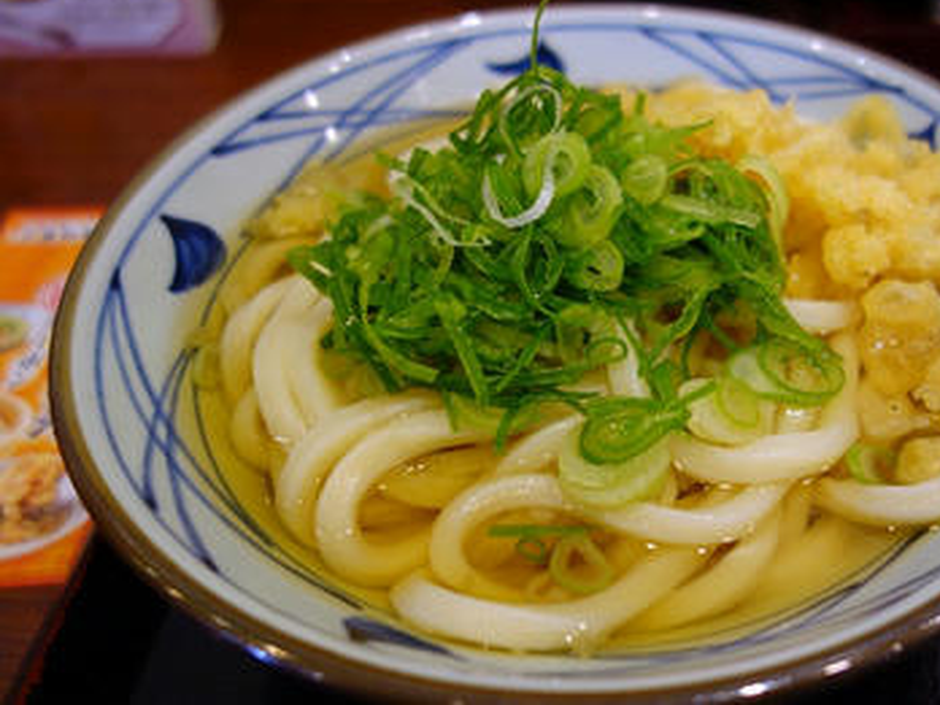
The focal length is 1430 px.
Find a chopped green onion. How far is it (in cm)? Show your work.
Pixel: (565, 271)
Edge pixels: (301, 249), (836, 357)
Size in the image = √((836 - 301)² + (357 - 249)²) = 546 px
True size ≈ 10.0 cm
Distance = focal length · true size / size in the image = 1430 · 10.0 / 546 = 26.2 cm
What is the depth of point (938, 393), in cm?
27.0
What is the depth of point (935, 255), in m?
0.28
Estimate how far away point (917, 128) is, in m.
0.31
